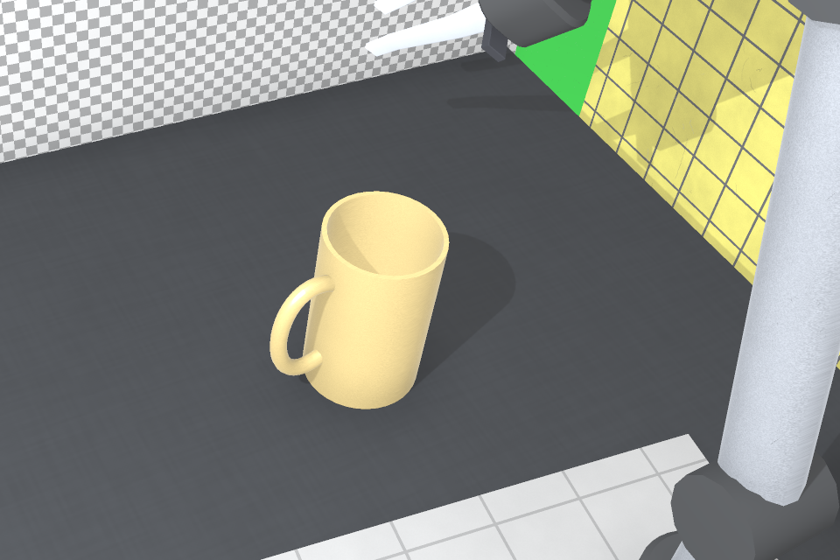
Query: Could you estimate how much farther the surface at (x=450, y=291) is from the camera than the mug at (x=364, y=307)? Report lengths in inches. Return JSON.
Result: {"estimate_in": 5.9}
Query: what depth is the surface at (x=810, y=165) at
Report lengths in inches. Return JSON.
Result: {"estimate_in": 19.0}
Query: does the camera sit more than 57 inches from the surface at (x=312, y=294)
Return JSON.
Result: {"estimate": false}
